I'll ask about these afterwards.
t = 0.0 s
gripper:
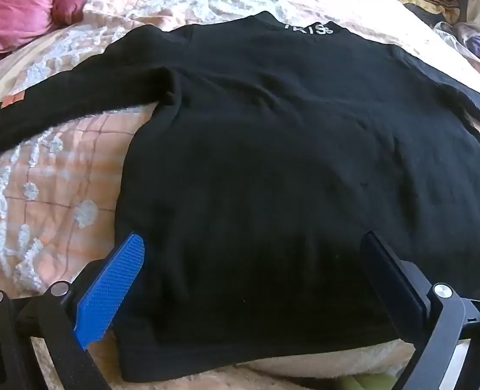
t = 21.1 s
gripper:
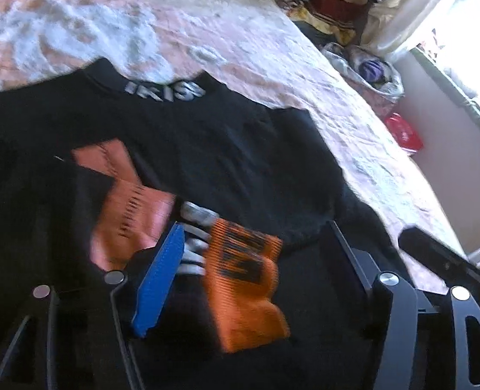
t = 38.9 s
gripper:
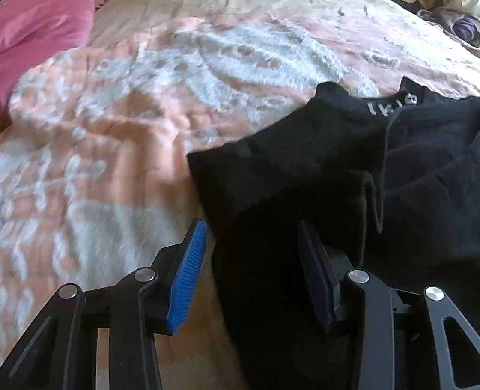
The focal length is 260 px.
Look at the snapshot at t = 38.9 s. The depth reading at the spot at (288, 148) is 186 mm.
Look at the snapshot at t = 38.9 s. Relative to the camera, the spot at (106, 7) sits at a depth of 651 mm.
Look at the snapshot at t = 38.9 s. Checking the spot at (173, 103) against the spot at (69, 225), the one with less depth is the spot at (69, 225).
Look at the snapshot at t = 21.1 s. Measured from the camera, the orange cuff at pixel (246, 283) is 162 mm away.
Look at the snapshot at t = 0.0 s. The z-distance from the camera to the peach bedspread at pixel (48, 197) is 188 mm.
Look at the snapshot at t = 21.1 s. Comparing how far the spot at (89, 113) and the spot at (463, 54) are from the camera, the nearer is the spot at (89, 113).
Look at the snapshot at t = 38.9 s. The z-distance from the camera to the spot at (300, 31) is 373 mm.
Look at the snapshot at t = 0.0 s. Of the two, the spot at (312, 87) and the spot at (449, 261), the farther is the spot at (312, 87).
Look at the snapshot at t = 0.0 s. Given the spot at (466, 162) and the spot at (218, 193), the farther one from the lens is the spot at (466, 162).
